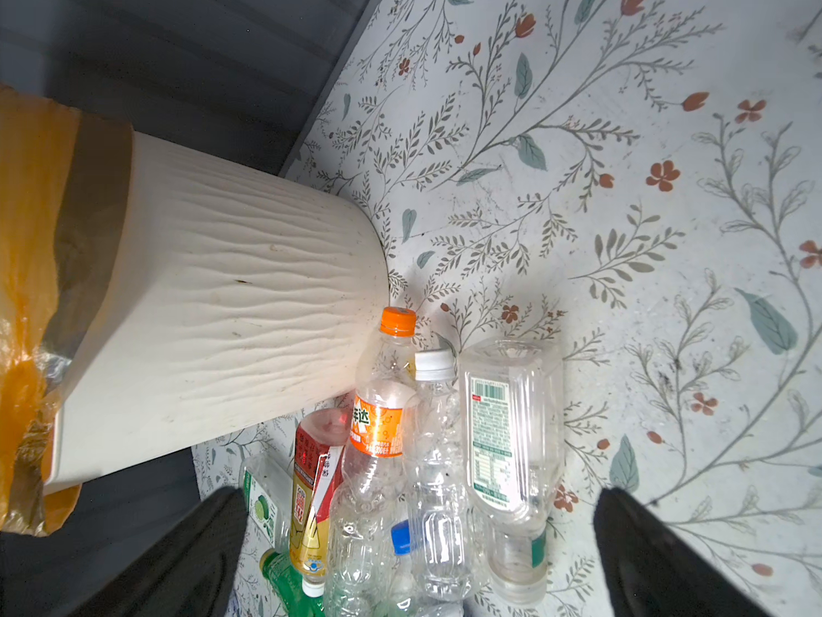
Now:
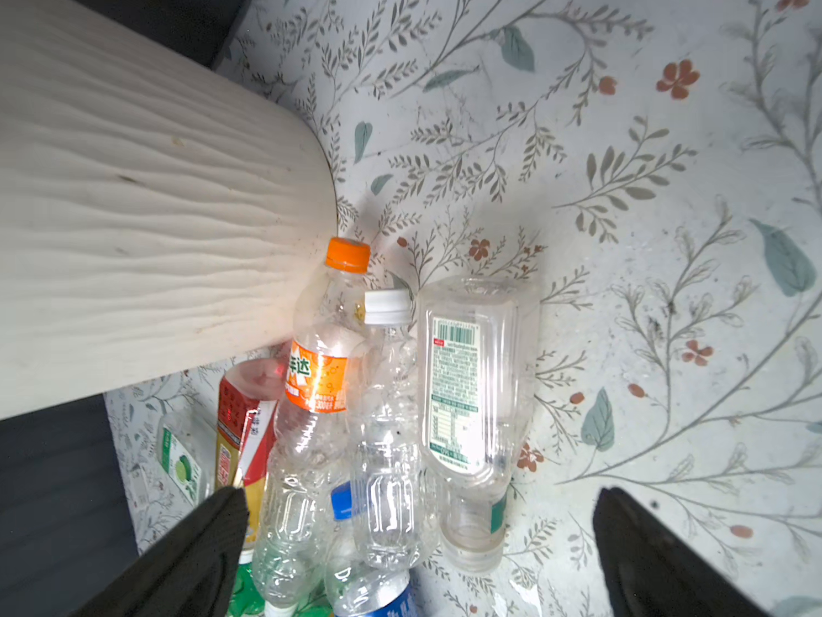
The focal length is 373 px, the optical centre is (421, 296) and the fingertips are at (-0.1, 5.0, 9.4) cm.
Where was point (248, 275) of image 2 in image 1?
[320, 342]
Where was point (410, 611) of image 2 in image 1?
out of view
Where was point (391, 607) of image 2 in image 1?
out of view
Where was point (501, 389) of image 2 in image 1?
[530, 437]
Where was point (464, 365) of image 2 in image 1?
[498, 417]
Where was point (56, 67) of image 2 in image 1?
[199, 211]
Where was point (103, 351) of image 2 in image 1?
[218, 409]
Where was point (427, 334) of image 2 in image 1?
[467, 390]
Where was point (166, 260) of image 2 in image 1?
[264, 337]
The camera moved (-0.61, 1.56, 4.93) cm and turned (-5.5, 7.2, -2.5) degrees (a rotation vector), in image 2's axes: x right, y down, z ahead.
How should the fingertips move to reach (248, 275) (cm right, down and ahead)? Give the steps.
Match in image 1: (320, 342)
Lens distortion: small, but non-square pixels can throw off triangulation
Depth ≈ 25.5 cm
Right of the camera = (x - centre x) × depth / focal length = (248 - 421) × 25.5 / 373 = -11.8 cm
Down from the camera = (y - centre y) × depth / focal length = (275 - 296) × 25.5 / 373 = -1.4 cm
Offset = (right, down, depth) - fingertips = (-11.8, -1.4, 25.5) - (-0.1, 5.0, 9.4) = (-11.7, -6.4, 16.1) cm
Between the fingers? no
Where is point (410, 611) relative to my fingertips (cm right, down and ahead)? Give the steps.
Match in image 1: out of view, so can't triangulate
Depth ≈ 25.9 cm
Right of the camera ≈ -0.7 cm
Down from the camera ≈ 20.6 cm
Offset = (right, down, depth) - fingertips = (-0.7, 20.6, 25.9) - (-0.1, 5.0, 9.4) = (-0.6, 15.6, 16.5) cm
Between the fingers? no
